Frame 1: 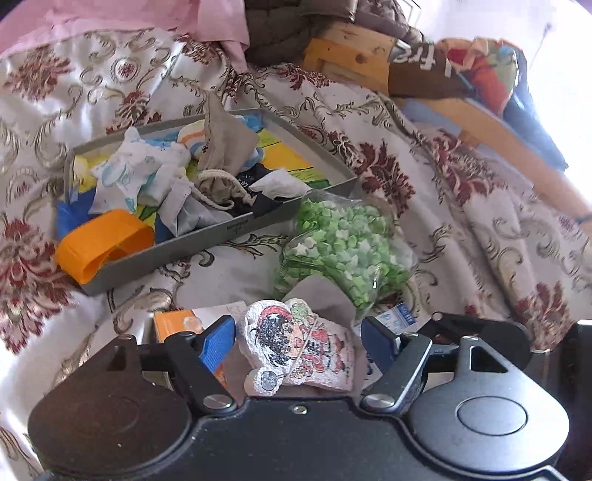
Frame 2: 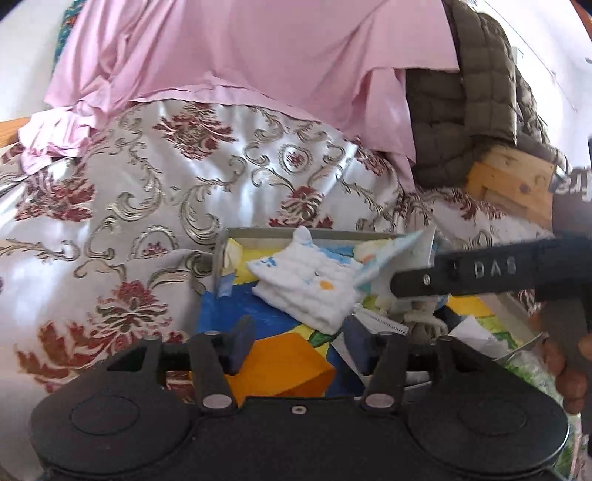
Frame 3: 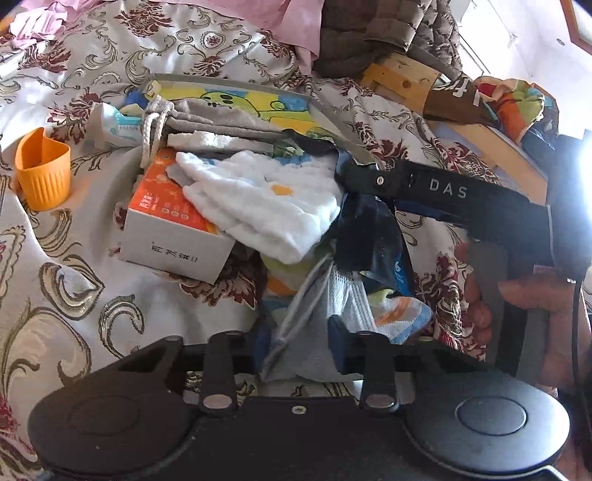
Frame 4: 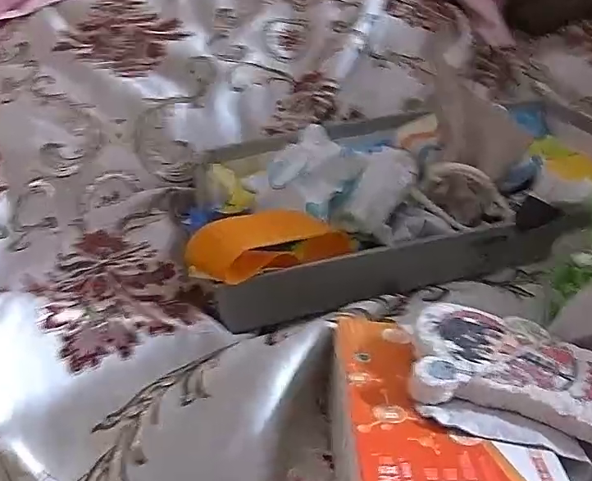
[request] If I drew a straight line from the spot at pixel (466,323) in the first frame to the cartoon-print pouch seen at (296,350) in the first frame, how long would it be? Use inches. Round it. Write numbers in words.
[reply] five inches
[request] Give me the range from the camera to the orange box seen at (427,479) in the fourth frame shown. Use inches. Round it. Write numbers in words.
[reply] seven inches
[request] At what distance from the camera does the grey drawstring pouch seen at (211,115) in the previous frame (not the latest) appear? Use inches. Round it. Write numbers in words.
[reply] nine inches
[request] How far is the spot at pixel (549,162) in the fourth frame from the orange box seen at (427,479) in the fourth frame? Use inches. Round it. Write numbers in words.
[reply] sixteen inches
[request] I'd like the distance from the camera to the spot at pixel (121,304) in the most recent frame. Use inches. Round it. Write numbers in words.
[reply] thirteen inches
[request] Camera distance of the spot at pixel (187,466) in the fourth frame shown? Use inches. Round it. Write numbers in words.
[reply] nine inches
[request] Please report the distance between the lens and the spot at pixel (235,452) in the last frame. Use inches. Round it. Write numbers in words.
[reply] nine inches
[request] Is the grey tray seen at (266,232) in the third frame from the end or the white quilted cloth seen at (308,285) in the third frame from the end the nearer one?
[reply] the white quilted cloth
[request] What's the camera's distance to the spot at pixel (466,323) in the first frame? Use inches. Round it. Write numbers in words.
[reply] seven inches
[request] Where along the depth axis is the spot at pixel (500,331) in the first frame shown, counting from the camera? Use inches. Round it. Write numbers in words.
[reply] six inches
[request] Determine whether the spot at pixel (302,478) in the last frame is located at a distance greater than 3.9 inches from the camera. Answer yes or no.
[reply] yes
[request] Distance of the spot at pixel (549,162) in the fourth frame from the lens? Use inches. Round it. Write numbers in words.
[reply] twenty inches
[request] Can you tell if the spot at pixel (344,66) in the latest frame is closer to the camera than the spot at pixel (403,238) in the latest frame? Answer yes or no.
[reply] no
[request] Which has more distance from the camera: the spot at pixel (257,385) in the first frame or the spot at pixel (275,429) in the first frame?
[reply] the spot at pixel (257,385) in the first frame
